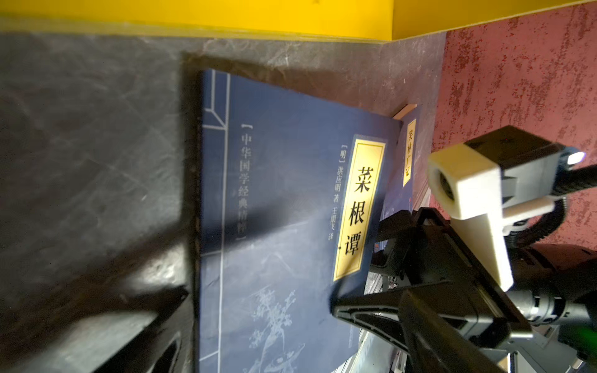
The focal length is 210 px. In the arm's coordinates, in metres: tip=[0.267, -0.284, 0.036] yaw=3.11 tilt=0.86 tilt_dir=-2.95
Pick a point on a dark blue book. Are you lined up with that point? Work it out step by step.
Dark blue book: at (303, 157)
Spot straight below the gripper: (263, 283)
Offset right in the picture ≈ 0.026 m
Offset up in the picture ≈ 0.057 m
Picture right, in the arm's axes = (cos(yaw), sin(yaw)) = (cos(3.11), sin(3.11)) = (-1.000, 0.032)
Picture up, in the arm's axes = (-sin(yaw), cos(yaw)) = (-0.032, -1.000)
Move = offset right × picture right + offset up × picture up = 0.026 × (-1.000, 0.032) + 0.057 × (-0.032, -1.000) = (-0.028, -0.056) m
Target = tip + move = (0.267, -0.284) + (-0.028, -0.056) = (0.239, -0.340) m
Distance to move = √((-0.028)² + (-0.056)²) = 0.063 m
Lined up (within 0.02 m)? 0.063 ≥ 0.02, so no
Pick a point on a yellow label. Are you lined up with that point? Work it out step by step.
Yellow label: at (367, 152)
Spot straight below the gripper: (263, 283)
Offset right in the picture ≈ 0.079 m
Offset up in the picture ≈ 0.055 m
Picture right, in the arm's axes = (cos(yaw), sin(yaw)) = (cos(3.11), sin(3.11)) = (-1.000, 0.032)
Picture up, in the arm's axes = (-sin(yaw), cos(yaw)) = (-0.032, -1.000)
Move = offset right × picture right + offset up × picture up = 0.079 × (-1.000, 0.032) + 0.055 × (-0.032, -1.000) = (-0.081, -0.052) m
Target = tip + move = (0.267, -0.284) + (-0.081, -0.052) = (0.186, -0.336) m
Distance to move = √((-0.081)² + (-0.052)²) = 0.096 m
Lined up (within 0.02 m)? 0.096 ≥ 0.02, so no
